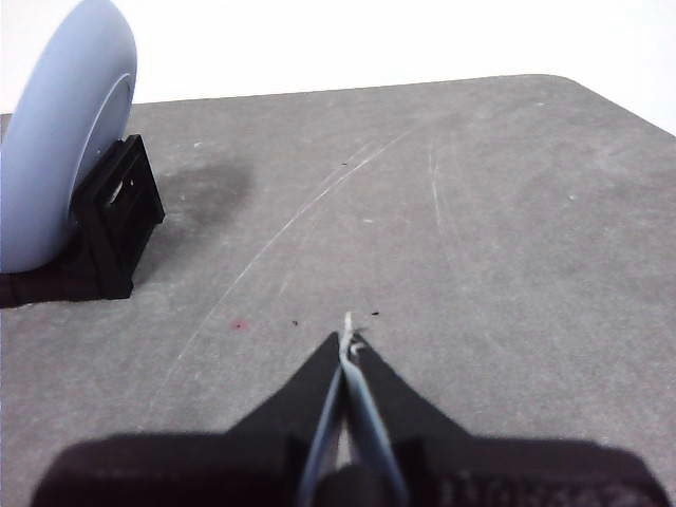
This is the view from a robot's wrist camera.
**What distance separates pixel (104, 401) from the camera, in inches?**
10.2 in.

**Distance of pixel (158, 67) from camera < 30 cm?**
No.

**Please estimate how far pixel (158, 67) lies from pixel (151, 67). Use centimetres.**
1.0 cm.

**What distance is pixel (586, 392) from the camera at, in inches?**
10.0 in.

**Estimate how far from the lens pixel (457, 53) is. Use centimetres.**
72.3 cm.

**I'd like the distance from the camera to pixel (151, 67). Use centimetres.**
68.7 cm.

